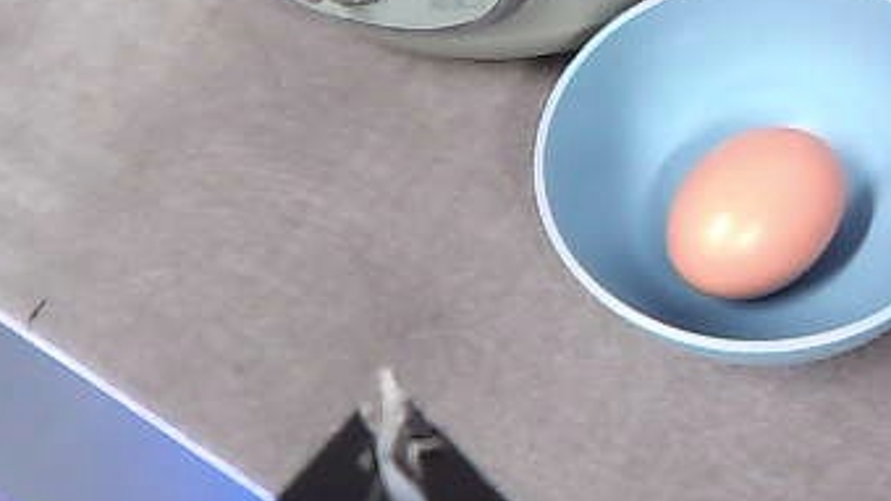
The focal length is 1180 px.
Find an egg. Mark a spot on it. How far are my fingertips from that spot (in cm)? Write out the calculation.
Where the fingertips would meet: pixel (389, 436), depth ≈ 13.4 cm
Egg: pixel (758, 213), depth ≈ 33.2 cm
Ahead = object depth - fingertip depth = 33.2 - 13.4 = 19.8 cm
Right of the fingertips ≈ 10.3 cm
Down from the fingertips ≈ -2.4 cm
Total distance = √(ahead² + right² + down²) = √(19.8² + 10.3² + (-2.4)²) = 22.4 cm
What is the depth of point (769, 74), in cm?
36.6
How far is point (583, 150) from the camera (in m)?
0.359
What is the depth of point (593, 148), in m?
0.361
